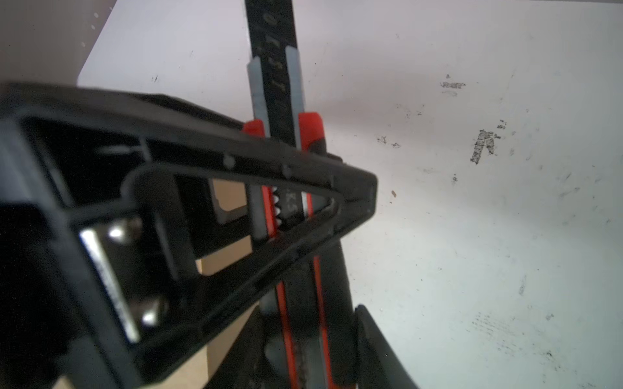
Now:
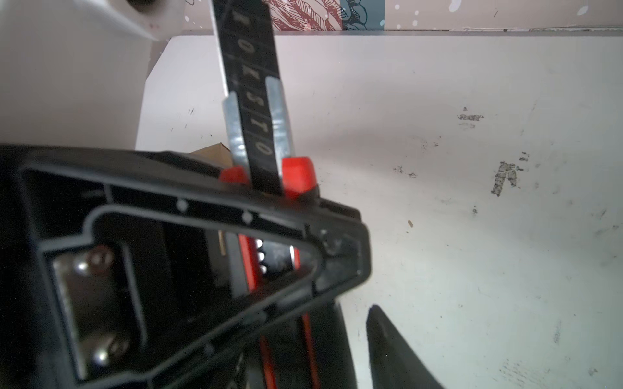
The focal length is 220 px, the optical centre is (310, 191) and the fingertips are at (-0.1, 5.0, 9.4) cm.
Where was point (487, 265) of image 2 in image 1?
[464, 230]
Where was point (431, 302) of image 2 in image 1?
[413, 267]
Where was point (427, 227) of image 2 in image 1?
[410, 196]
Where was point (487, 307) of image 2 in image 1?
[463, 268]
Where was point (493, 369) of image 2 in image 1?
[467, 322]
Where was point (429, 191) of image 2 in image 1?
[412, 161]
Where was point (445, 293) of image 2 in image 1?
[426, 258]
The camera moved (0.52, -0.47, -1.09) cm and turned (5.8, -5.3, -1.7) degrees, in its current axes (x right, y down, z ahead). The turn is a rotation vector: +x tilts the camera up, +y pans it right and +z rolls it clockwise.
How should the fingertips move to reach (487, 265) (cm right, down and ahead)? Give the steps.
In image 1: (464, 230)
Lens distortion: small, but non-square pixels can throw off triangulation
Depth by eye ≈ 25.3 cm
Right of the camera ≈ 20.6 cm
Down from the camera ≈ 8.1 cm
From the fingertips = (right, down, depth) - fingertips = (20.6, 8.1, 25.3) - (-0.1, 5.0, 9.4) = (20.7, 3.1, 15.9) cm
Between the fingers? no
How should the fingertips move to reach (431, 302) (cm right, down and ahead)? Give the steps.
In image 1: (413, 267)
Lens distortion: small
With the camera's turn undone = (413, 267) rotated by (-5.8, 5.3, 1.7) degrees = (441, 301)
Shift in x = 441 - 431 = 10 px
Pixels from centre = 441 - 310 = 131 px
Depth = (focal length * move right - pixels from centre * move ahead) / shift = (220 * 0.52 - 131 * (-1.09)) / 10 = (114.4 - (-142.79)) / 10 = 257.19 / 10 = 25.7 cm
Right of the camera ≈ 14.3 cm
Down from the camera ≈ 12.3 cm
From the fingertips = (right, down, depth) - fingertips = (14.3, 12.3, 25.7) - (-0.1, 5.0, 9.4) = (14.4, 7.3, 16.3) cm
Between the fingers? no
